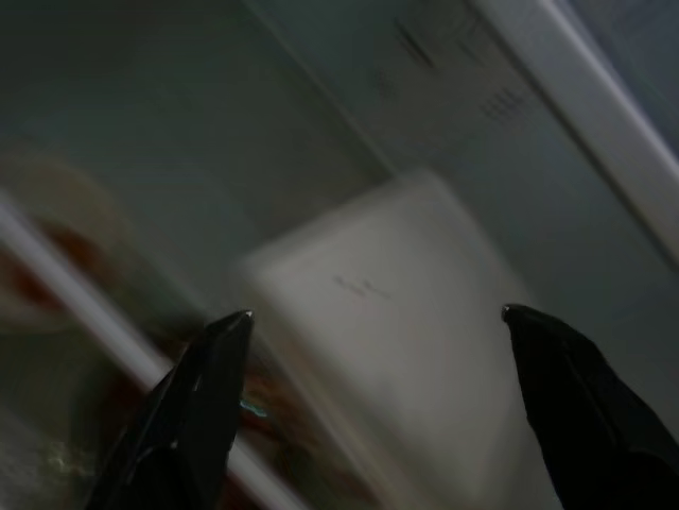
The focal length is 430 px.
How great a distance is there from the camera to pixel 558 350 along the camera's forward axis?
0.277ft

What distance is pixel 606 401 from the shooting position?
0.071m

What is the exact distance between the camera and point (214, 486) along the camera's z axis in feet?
0.271

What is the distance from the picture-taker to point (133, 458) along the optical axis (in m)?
0.064

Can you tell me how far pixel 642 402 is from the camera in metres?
0.072

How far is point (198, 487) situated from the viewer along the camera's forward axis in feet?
0.240

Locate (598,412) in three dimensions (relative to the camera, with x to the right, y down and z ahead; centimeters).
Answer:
(4.3, 2.7, 7.0)

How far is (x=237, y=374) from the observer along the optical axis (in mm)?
98

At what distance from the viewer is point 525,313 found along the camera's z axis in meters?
0.101

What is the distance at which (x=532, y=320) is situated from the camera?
0.097 m

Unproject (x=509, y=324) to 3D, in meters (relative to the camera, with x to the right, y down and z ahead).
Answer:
(0.042, 0.018, 0.107)
